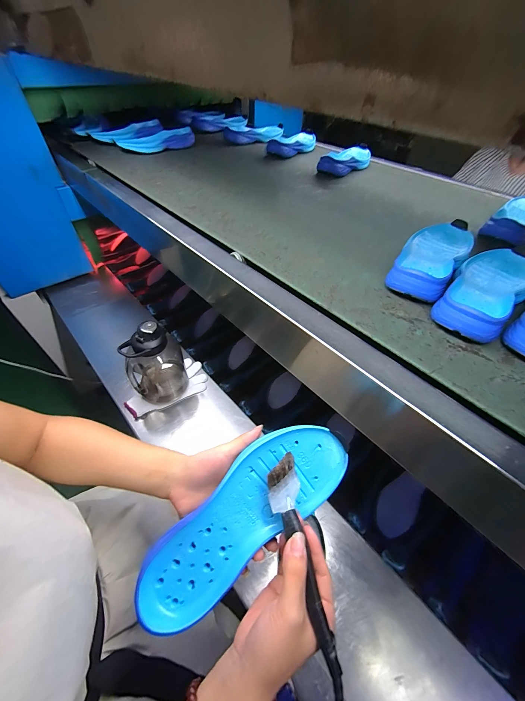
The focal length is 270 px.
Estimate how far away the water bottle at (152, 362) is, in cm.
67.8
